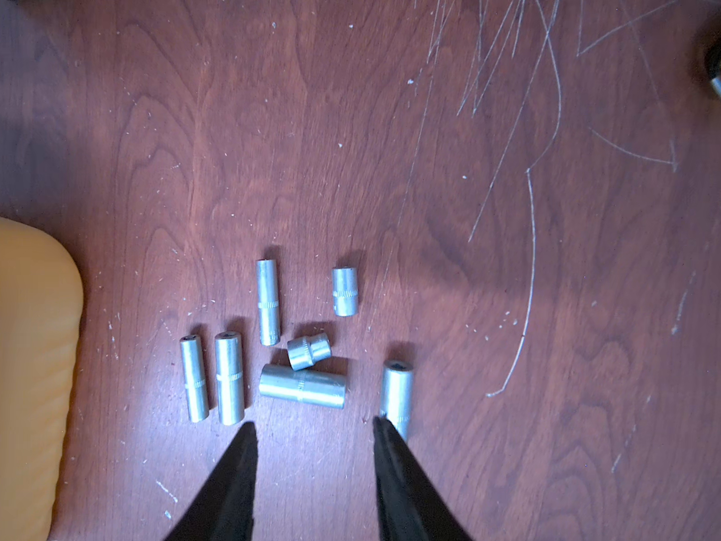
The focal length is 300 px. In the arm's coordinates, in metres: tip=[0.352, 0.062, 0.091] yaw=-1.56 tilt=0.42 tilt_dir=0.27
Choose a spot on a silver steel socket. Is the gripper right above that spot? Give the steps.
Silver steel socket: pixel (305, 387)
Spot straight below the gripper: (339, 353)
Error right in the picture ≈ -0.017 m
Error up in the picture ≈ -0.013 m
Picture right, in the arm's axes = (cos(yaw), sin(yaw)) = (cos(-1.56), sin(-1.56)) = (0.011, -1.000)
Picture up, in the arm's axes = (-sin(yaw), cos(yaw)) = (1.000, 0.011)
Move = error right * picture right + error up * picture up = -0.017 * (0.011, -1.000) + (-0.013) * (1.000, 0.011) = (-0.013, 0.017) m
Target = tip + move = (0.352, 0.062) + (-0.013, 0.017) = (0.339, 0.079) m
Length of the move = sqrt((-0.013)^2 + 0.017^2) = 0.021 m
Lined up (within 0.02 m)? 0.021 >= 0.02, so no
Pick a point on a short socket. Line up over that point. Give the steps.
Short socket: pixel (308, 349)
Spot straight below the gripper: (339, 353)
Error right in the picture ≈ -0.016 m
Error up in the picture ≈ 0.006 m
Picture right, in the arm's axes = (cos(yaw), sin(yaw)) = (cos(-1.56), sin(-1.56)) = (0.011, -1.000)
Picture up, in the arm's axes = (-sin(yaw), cos(yaw)) = (1.000, 0.011)
Move = error right * picture right + error up * picture up = -0.016 * (0.011, -1.000) + 0.006 * (1.000, 0.011) = (0.006, 0.016) m
Target = tip + move = (0.352, 0.062) + (0.006, 0.016) = (0.358, 0.078) m
Length of the move = sqrt(0.006^2 + 0.016^2) = 0.017 m
Lined up before moving (within 0.02 m)? 0.017 < 0.02, so yes
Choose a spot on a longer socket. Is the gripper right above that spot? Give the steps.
Longer socket: pixel (266, 266)
Spot straight below the gripper: (339, 353)
Error right in the picture ≈ -0.039 m
Error up in the picture ≈ 0.047 m
Picture right, in the arm's axes = (cos(yaw), sin(yaw)) = (cos(-1.56), sin(-1.56)) = (0.011, -1.000)
Picture up, in the arm's axes = (-sin(yaw), cos(yaw)) = (1.000, 0.011)
Move = error right * picture right + error up * picture up = -0.039 * (0.011, -1.000) + 0.047 * (1.000, 0.011) = (0.047, 0.040) m
Target = tip + move = (0.352, 0.062) + (0.047, 0.040) = (0.399, 0.102) m
Length of the move = sqrt(0.047^2 + 0.040^2) = 0.062 m
Lined up (within 0.02 m)? 0.062 >= 0.02, so no
